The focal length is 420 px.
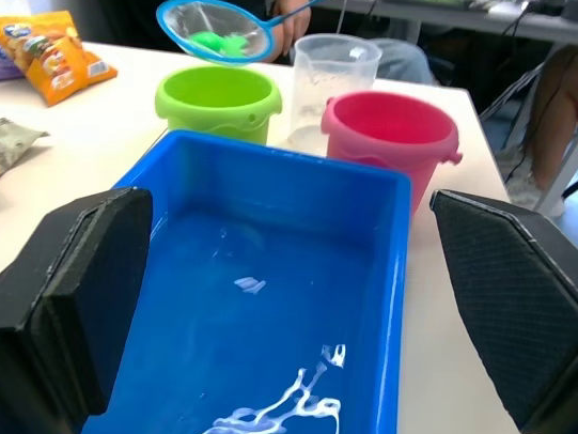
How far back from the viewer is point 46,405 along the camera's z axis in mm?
60

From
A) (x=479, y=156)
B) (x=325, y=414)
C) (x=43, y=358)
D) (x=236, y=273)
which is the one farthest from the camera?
(x=479, y=156)

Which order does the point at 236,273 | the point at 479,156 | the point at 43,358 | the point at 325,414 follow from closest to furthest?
the point at 43,358
the point at 325,414
the point at 236,273
the point at 479,156

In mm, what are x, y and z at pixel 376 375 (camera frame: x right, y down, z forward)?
(40, 73, 195)

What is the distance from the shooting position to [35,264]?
5.9cm

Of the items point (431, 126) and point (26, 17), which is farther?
point (26, 17)

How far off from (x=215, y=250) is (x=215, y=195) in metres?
0.059

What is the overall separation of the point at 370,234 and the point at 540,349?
285 mm

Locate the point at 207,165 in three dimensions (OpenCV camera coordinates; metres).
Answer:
(-0.071, -0.045, 0.360)

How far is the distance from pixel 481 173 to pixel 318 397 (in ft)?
1.130

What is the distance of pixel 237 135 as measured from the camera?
0.385m

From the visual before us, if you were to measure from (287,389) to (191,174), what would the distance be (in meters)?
0.206

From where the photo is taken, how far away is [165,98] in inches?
15.02

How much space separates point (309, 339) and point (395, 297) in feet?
0.242

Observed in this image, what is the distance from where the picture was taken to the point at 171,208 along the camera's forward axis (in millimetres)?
371

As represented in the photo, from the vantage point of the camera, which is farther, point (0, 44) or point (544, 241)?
point (0, 44)

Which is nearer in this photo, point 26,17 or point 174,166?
point 174,166

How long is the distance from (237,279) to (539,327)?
265 millimetres

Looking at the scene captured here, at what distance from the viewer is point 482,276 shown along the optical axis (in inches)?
3.26

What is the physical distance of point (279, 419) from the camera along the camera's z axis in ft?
0.765

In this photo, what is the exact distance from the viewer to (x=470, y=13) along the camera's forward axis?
1.084 metres

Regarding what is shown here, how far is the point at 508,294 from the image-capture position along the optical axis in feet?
0.243

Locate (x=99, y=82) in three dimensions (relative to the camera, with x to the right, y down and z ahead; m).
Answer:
(-0.298, -0.211, 0.645)
